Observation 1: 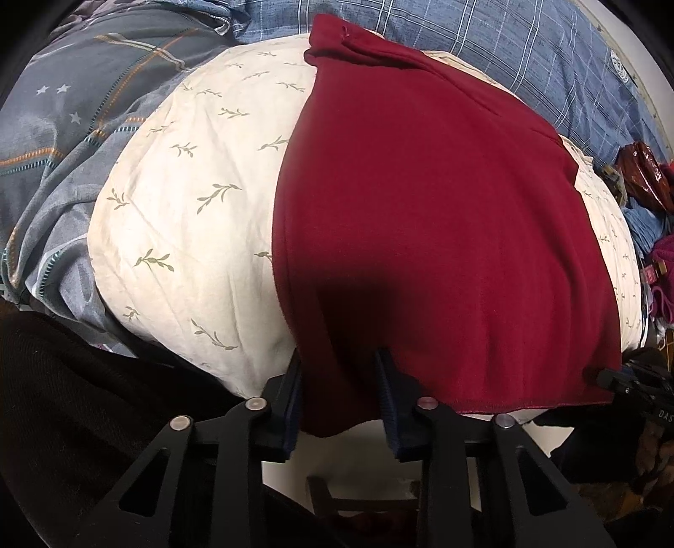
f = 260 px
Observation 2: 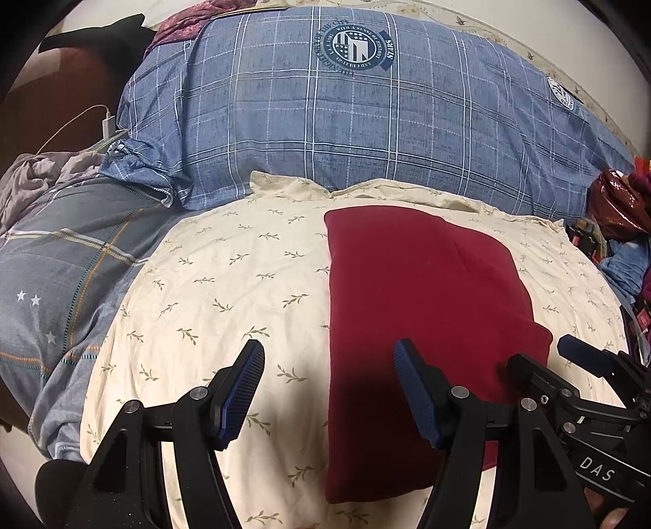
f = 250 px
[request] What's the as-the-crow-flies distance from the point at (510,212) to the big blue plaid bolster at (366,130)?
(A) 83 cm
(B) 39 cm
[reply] (B) 39 cm
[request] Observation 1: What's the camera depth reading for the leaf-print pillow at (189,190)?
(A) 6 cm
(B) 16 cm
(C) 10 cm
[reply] (B) 16 cm
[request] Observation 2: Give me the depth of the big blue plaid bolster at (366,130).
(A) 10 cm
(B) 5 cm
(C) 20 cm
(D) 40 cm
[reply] (D) 40 cm
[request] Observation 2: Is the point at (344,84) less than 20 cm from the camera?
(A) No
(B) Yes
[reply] (A) No
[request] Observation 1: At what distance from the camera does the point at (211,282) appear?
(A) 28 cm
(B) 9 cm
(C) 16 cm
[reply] (C) 16 cm
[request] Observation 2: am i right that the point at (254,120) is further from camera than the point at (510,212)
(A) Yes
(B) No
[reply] (B) No
